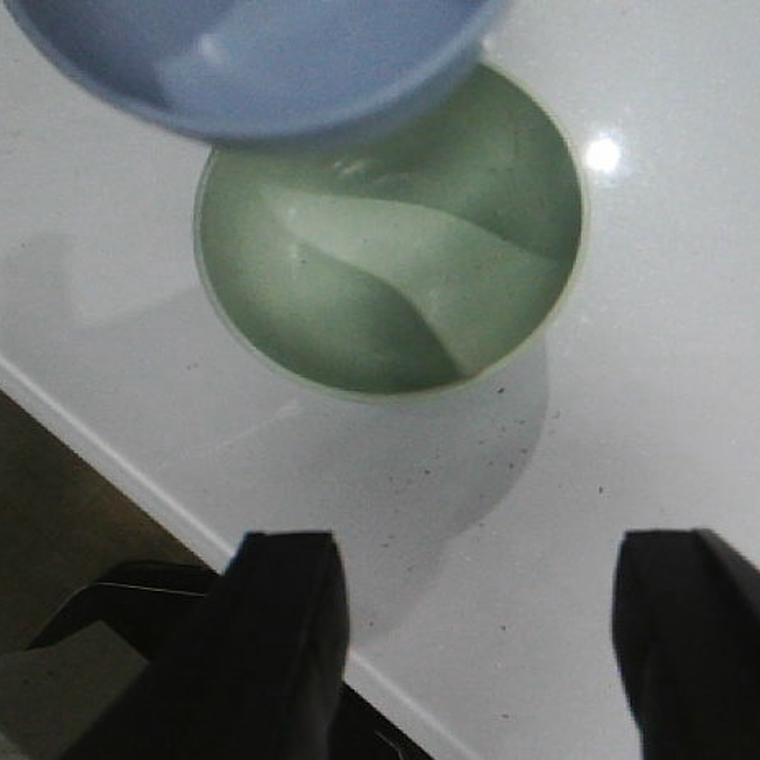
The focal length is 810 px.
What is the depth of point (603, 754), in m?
0.29
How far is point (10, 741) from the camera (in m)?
0.65
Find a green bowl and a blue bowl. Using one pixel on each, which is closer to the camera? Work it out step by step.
Green bowl: pixel (391, 266), depth ≈ 32.1 cm
Blue bowl: pixel (296, 73), depth ≈ 24.6 cm
Depths: 24.6 < 32.1
Closer to the camera: blue bowl
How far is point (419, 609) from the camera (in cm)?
30.2
